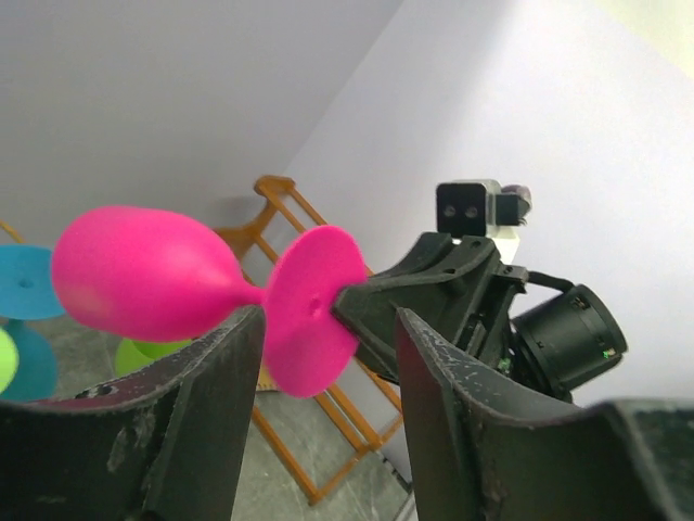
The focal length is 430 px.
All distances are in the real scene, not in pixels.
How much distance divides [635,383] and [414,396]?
82.4 cm

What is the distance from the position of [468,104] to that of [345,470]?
0.711 m

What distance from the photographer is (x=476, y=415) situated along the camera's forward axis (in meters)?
0.066

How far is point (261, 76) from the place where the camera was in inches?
29.32

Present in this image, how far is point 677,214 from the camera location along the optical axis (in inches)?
27.11

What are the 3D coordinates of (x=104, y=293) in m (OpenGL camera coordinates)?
(-0.106, -0.013, -0.185)

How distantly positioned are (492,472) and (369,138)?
2.917 ft

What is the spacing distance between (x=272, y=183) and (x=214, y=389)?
728mm

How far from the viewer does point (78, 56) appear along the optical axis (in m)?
0.526

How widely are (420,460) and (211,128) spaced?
0.766 m

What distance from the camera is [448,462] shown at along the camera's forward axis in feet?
0.267

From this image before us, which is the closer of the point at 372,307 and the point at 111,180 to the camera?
the point at 372,307

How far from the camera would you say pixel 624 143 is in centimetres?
70.7

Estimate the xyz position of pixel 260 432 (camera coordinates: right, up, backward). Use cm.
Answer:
(-15.0, -29.7, -74.4)

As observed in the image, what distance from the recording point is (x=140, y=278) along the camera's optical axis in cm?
18.4

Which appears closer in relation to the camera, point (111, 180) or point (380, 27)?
point (111, 180)

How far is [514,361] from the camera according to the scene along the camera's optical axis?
309 millimetres

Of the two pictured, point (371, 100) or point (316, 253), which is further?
point (371, 100)

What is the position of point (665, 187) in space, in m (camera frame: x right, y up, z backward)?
(0.526, 0.125, -0.691)

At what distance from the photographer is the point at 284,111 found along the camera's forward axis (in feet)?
2.791

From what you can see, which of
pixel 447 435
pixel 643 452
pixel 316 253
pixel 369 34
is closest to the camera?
pixel 643 452

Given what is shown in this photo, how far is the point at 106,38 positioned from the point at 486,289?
562 mm

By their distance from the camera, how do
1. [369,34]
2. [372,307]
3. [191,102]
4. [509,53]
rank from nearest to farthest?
[372,307]
[191,102]
[509,53]
[369,34]
